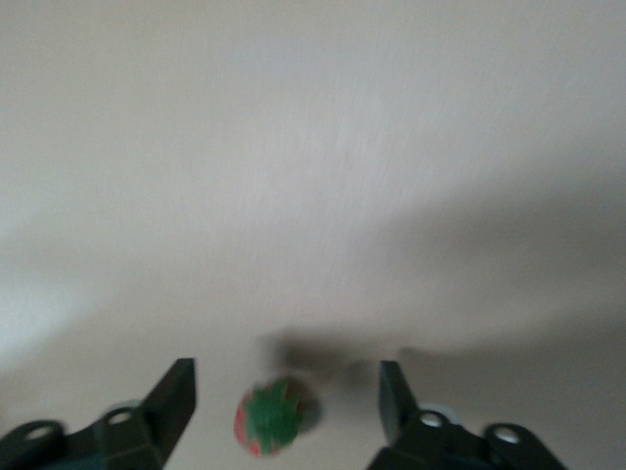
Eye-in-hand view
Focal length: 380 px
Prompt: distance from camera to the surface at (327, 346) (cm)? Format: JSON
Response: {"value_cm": 18.4}

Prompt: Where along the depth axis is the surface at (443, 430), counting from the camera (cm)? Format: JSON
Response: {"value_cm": 10.4}

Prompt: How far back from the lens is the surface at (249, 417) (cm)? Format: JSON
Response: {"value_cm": 17.5}

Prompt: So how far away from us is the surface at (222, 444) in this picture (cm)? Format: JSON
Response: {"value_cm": 21.4}

